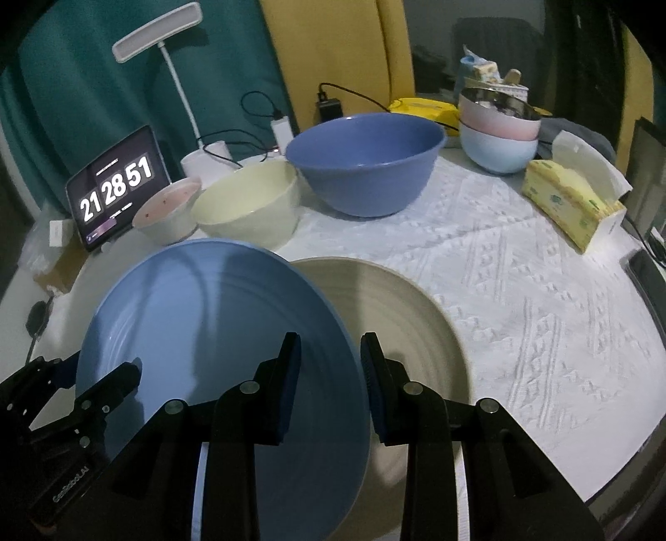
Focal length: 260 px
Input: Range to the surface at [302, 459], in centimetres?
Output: 9.3 cm
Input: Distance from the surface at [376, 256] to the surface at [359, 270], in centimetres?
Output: 5.5 cm
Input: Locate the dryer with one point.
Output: No dryer in view, so I can't say.
